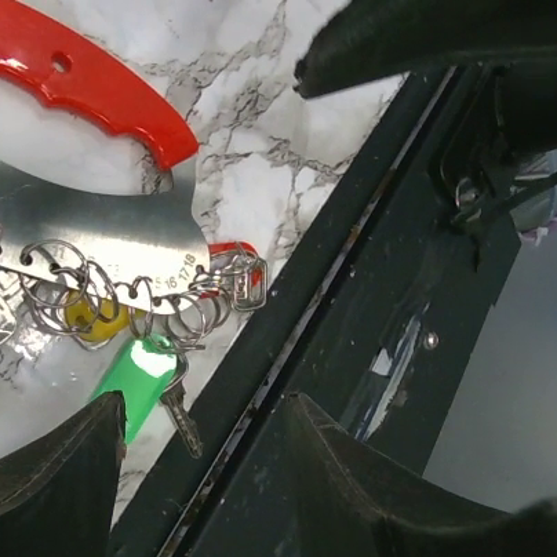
Scanning sideways across the image, starting from which edge, right or left, would the key seen at x=173, y=399 turn up later?
right
Suppose a camera move to centre the key seen at x=173, y=399 is too small. Which side of centre will the key seen at x=173, y=399 still be on, left or right?
left
